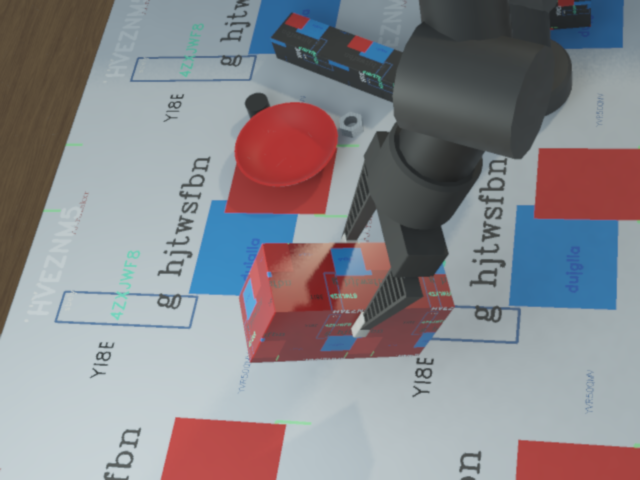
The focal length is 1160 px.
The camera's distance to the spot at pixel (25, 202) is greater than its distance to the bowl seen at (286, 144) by 1.00 m.
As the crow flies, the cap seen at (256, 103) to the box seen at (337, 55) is 0.11 m.
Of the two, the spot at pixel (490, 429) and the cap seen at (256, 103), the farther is the cap seen at (256, 103).
